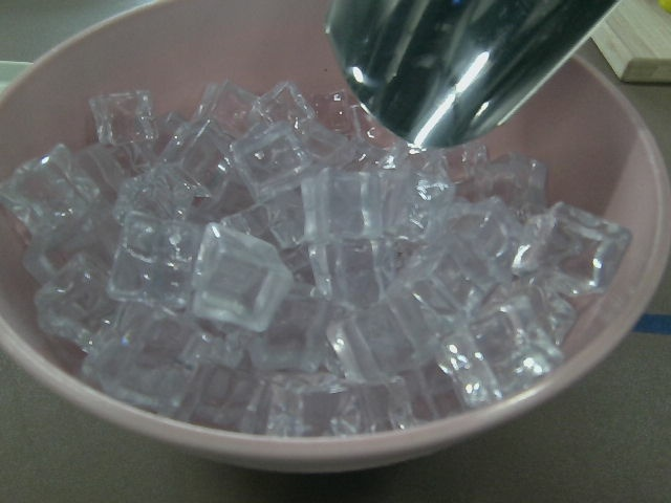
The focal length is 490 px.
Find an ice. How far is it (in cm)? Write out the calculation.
Position in the image: (122, 114)
Edge pixels: (96, 121), (152, 114)
Span in pixels = √((152 − 96)² + (121 − 114)²) = 56 px
Actual span ≈ 2.0 cm
Distance from the camera = focal length × actual span ÷ span in pixels = 490 × 2.0 ÷ 56 = 17.5 cm
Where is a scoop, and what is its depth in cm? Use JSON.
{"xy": [441, 68], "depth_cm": 13.2}
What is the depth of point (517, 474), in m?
0.175
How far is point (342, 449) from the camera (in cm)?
8.7
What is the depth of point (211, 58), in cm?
20.5
